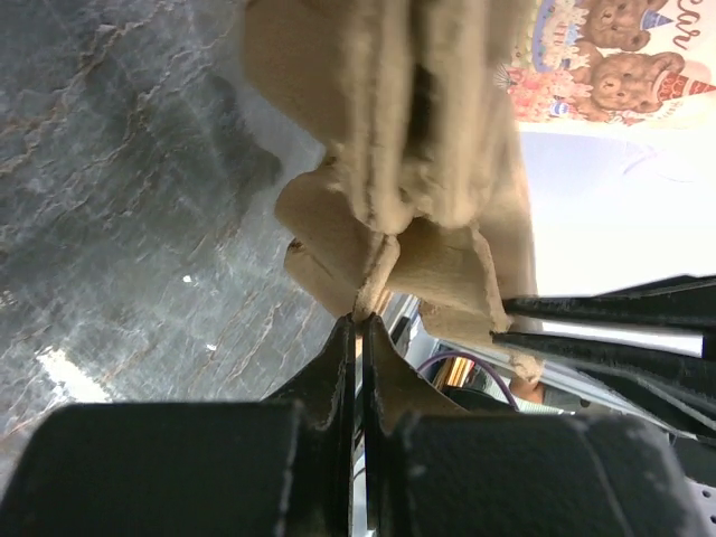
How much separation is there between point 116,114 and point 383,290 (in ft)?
0.305

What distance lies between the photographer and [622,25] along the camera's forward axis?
11.23 inches

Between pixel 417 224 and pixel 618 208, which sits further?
pixel 618 208

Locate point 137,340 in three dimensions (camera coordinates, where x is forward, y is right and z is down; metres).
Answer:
(0.154, -0.080, 0.025)

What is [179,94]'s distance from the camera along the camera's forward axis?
0.456 ft

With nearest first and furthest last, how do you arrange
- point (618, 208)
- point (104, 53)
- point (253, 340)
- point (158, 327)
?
1. point (104, 53)
2. point (158, 327)
3. point (253, 340)
4. point (618, 208)

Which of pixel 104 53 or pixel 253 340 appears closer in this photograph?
pixel 104 53

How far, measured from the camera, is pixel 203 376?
0.196 meters

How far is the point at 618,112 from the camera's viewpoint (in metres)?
0.346

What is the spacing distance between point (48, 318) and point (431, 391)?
0.355 ft

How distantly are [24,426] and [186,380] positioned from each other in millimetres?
65

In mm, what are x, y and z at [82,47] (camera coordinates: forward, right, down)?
(108, -70, -55)

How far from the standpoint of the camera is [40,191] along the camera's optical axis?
110 millimetres

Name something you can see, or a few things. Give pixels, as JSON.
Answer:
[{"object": "carrier", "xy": [369, 168]}]

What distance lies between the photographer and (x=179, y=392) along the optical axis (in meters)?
0.184

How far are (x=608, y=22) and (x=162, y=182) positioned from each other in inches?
11.88

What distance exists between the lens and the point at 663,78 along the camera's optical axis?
0.995 feet

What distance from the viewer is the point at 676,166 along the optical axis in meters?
0.472
